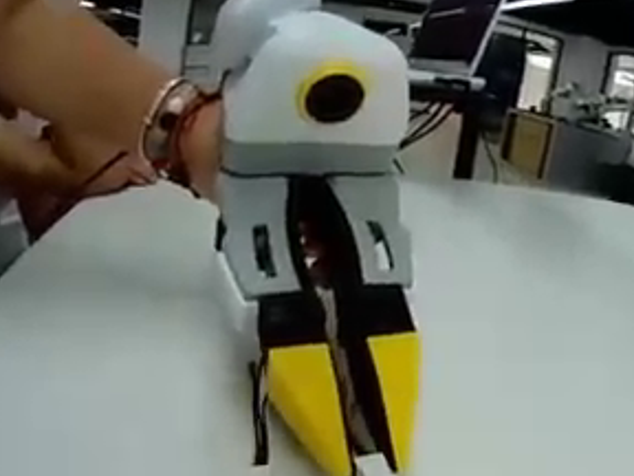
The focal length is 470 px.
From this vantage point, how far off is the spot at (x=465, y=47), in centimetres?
61.7 centimetres.

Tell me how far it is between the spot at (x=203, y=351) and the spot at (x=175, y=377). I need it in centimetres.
2.6 centimetres.

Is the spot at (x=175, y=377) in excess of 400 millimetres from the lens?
No.

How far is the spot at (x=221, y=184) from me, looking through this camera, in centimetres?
20.2 centimetres.

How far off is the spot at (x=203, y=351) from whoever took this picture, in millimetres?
239 millimetres.

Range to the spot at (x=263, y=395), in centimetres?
20.5 centimetres.

